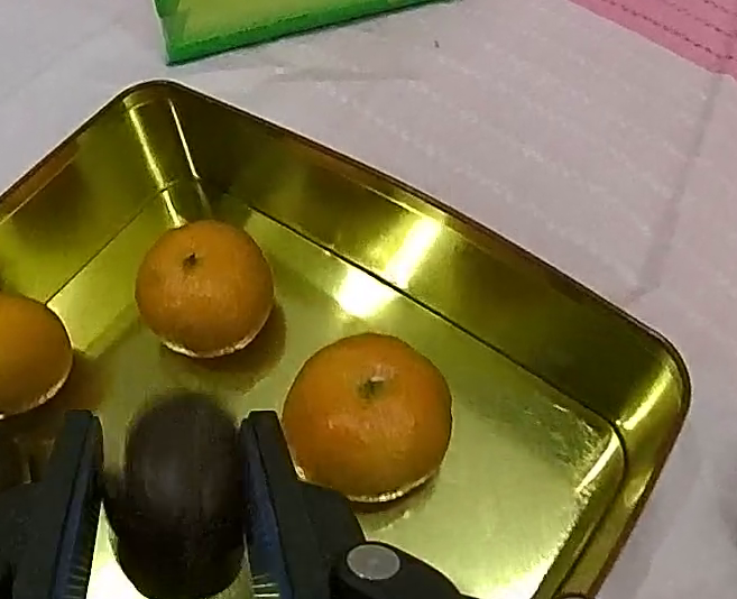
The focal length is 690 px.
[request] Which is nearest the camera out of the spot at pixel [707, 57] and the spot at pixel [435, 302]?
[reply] the spot at pixel [435, 302]
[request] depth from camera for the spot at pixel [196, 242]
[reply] about 181 millimeters
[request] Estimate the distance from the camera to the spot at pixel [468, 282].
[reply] about 177 millimeters
